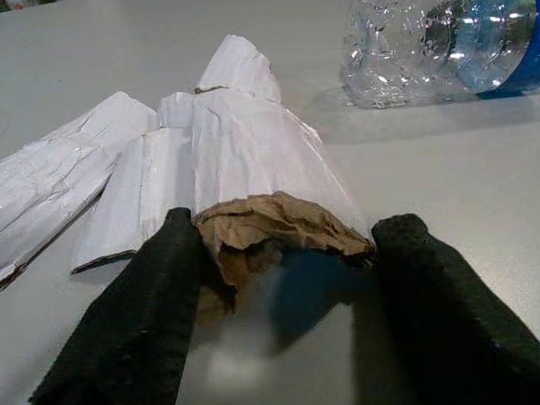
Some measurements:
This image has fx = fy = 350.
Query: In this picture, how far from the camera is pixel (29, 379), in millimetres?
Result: About 92mm.
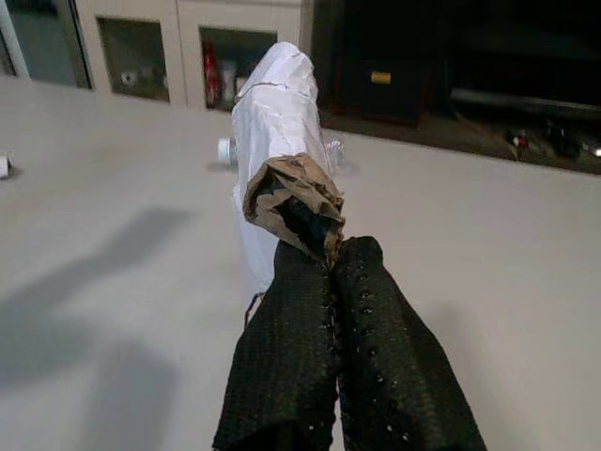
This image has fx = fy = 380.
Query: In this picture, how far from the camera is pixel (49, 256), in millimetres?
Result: About 307mm.
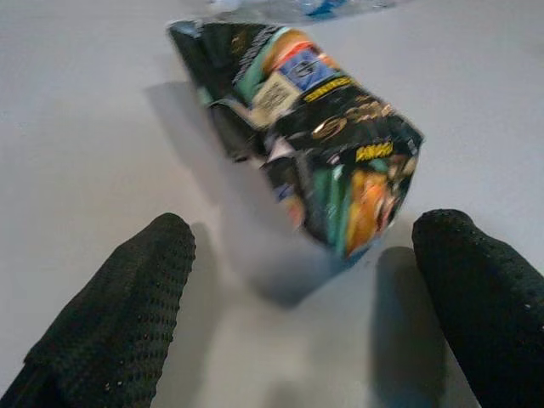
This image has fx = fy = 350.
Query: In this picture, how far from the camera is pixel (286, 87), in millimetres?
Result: About 107mm.
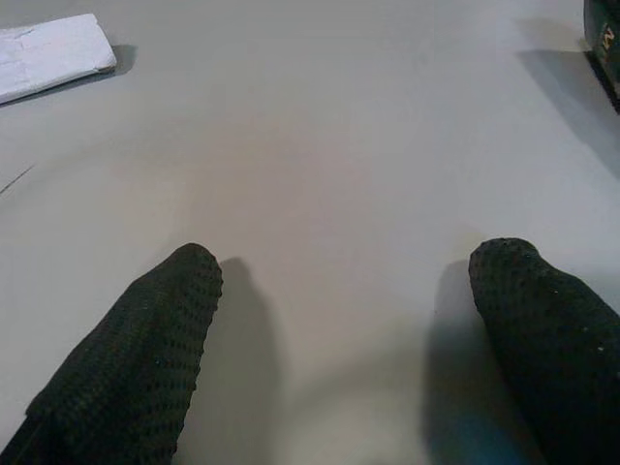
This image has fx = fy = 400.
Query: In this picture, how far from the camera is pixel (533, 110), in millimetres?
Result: About 145mm.
